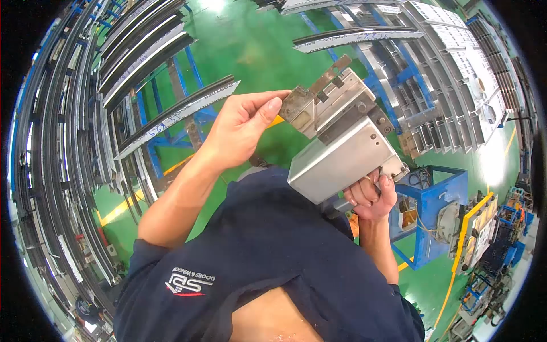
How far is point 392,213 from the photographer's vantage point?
1.216 metres

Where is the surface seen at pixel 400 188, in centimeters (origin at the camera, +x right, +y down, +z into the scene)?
(90.7, 11.2, 104.3)

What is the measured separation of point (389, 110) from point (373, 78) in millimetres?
156

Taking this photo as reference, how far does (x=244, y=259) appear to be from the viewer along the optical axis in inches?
7.98

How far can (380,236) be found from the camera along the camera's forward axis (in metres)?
0.304

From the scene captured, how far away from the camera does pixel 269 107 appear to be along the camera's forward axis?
0.206 meters

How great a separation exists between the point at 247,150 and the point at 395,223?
5.061ft

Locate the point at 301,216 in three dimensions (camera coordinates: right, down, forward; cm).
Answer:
(4.3, 7.3, 28.9)

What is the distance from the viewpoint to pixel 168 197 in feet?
0.778

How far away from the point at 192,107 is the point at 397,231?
1710 millimetres

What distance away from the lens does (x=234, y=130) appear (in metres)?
0.197

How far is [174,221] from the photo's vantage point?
242 millimetres

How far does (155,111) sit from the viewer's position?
1.142 m

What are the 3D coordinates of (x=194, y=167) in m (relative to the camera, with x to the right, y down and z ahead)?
(-0.109, -0.008, 0.217)

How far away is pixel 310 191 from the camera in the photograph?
26.6cm
